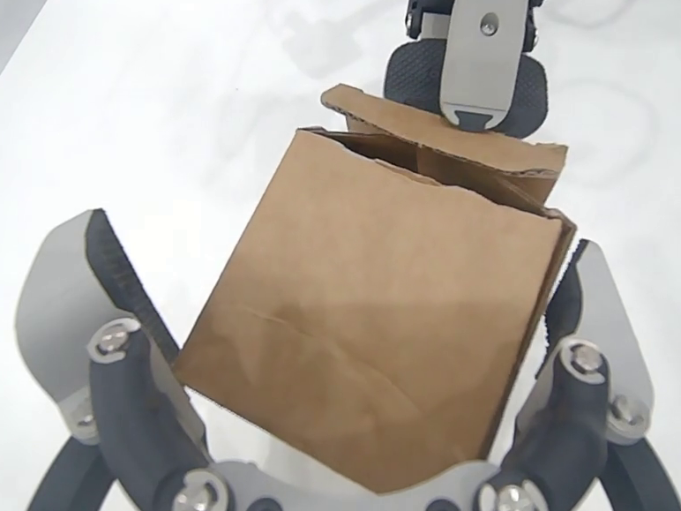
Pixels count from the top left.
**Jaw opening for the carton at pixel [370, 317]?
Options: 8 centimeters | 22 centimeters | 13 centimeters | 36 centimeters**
8 centimeters

